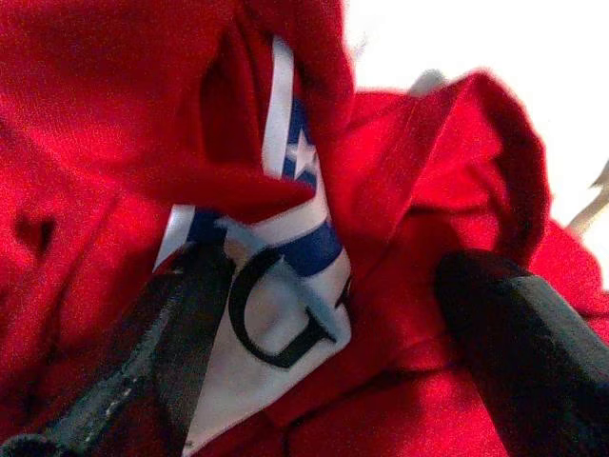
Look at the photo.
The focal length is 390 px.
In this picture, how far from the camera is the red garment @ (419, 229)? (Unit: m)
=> about 0.104 m
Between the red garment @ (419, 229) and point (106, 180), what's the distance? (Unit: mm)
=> about 77 mm
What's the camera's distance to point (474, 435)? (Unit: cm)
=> about 8.8 cm
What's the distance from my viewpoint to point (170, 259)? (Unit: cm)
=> about 9.0 cm
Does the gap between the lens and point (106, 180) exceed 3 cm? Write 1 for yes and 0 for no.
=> 1
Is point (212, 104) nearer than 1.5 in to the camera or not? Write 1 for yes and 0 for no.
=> 0
